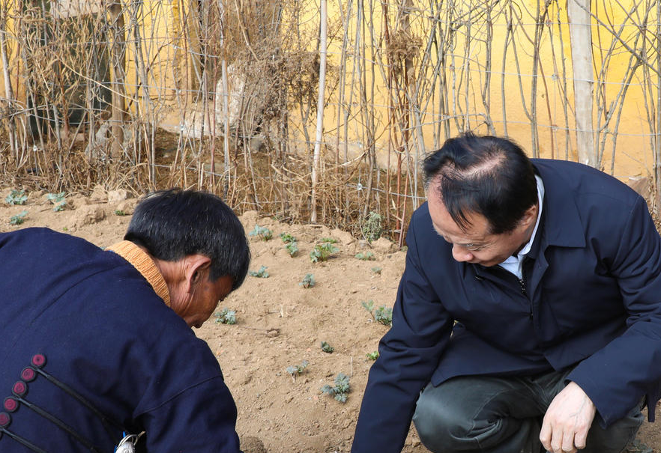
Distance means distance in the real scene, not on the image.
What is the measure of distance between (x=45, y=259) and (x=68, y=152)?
4.50m

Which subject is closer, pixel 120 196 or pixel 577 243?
pixel 577 243

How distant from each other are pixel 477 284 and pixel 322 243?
8.56ft

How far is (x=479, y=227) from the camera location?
2.40 metres

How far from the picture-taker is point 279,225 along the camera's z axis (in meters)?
5.67

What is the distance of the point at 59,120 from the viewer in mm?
6434

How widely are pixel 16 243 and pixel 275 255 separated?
3.14 meters

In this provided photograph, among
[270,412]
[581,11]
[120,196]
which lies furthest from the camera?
[120,196]

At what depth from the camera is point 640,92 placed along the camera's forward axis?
236 inches

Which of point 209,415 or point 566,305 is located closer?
point 209,415

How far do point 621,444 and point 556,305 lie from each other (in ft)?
1.74

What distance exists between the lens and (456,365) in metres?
2.90

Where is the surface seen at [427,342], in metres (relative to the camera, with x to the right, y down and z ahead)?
(0.31, 0.37, 2.81)

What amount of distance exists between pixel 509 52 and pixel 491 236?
4022mm

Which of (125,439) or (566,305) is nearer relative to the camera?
(125,439)

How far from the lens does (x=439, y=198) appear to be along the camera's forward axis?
2428 mm

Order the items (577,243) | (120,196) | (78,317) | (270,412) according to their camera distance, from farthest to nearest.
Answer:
(120,196) > (270,412) > (577,243) > (78,317)

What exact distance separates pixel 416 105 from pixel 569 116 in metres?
1.92

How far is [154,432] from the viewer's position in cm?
192

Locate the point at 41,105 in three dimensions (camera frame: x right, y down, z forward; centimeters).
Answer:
(-209, -88, 643)

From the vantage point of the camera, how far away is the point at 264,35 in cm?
577

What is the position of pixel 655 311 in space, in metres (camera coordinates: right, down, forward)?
(0.94, 0.25, 2.57)

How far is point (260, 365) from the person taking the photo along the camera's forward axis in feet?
13.1
